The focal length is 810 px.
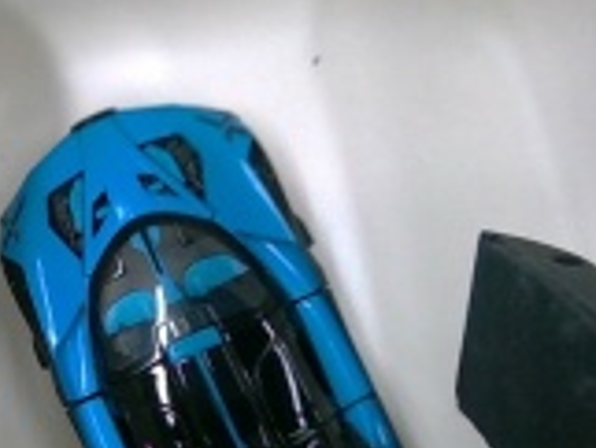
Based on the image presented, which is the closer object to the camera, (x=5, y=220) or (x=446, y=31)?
(x=5, y=220)

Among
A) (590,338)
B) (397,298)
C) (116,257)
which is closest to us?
(590,338)

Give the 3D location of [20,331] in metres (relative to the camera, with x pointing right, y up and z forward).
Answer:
(-0.073, -0.029, 0.204)

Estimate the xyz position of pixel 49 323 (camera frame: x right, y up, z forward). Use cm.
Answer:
(-5.5, -2.2, 17.4)

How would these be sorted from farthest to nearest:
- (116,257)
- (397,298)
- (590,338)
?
(397,298) > (116,257) > (590,338)

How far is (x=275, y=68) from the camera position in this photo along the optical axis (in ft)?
0.725

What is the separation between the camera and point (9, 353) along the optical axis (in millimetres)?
202

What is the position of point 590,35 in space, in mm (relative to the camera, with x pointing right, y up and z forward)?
(66, 44, 205)

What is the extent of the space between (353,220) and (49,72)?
3.64 inches

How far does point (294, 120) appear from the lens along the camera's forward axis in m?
0.219

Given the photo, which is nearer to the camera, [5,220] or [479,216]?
[5,220]

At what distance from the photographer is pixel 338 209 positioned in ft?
0.698

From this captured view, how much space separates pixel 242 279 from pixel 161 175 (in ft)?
0.100

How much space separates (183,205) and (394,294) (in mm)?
60

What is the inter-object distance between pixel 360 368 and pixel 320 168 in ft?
0.198

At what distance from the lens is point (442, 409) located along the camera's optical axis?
0.202 metres

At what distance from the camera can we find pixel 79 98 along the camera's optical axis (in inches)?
8.54

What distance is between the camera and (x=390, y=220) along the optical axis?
21.1 cm

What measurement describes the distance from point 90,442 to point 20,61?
4.34 inches

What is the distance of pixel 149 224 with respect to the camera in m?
0.178

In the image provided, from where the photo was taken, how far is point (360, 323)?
0.206m

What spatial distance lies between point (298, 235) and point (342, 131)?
0.045 metres

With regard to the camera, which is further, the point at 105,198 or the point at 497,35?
the point at 497,35
